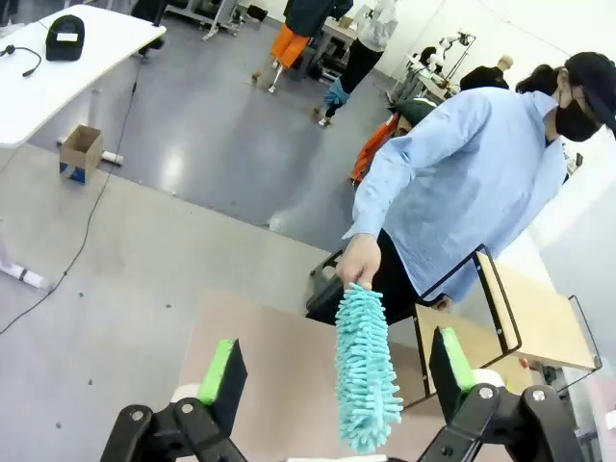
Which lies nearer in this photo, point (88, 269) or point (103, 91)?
point (88, 269)

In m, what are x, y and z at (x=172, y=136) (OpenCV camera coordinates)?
(-0.963, -0.708, 2.283)

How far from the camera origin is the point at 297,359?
2.186 feet

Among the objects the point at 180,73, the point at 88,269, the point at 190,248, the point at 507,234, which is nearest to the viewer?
the point at 507,234

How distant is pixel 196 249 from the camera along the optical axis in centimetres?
179.3

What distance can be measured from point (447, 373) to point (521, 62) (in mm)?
4874

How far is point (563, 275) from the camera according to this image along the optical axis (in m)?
2.03

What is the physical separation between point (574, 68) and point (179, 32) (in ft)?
14.08

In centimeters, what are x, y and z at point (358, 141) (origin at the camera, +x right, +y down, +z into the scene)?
(52.3, -98.8, 355.5)

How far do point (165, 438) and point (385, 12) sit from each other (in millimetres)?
3263

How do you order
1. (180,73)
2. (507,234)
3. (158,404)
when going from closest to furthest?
(507,234)
(158,404)
(180,73)

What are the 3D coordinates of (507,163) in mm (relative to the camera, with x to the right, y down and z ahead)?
(478, -176, 735)

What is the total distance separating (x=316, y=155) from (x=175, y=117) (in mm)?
1233

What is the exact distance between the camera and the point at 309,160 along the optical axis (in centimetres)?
288.2

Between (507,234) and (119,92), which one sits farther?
(119,92)

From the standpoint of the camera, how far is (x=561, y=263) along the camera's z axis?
1955 mm

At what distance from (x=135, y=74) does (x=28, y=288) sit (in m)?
2.19

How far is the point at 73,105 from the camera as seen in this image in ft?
6.57

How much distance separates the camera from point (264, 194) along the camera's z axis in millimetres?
2331

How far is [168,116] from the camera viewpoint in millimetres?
2413

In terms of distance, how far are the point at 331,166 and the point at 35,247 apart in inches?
92.41

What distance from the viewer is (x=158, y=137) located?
2.22 metres

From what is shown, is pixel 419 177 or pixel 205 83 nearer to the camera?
pixel 419 177
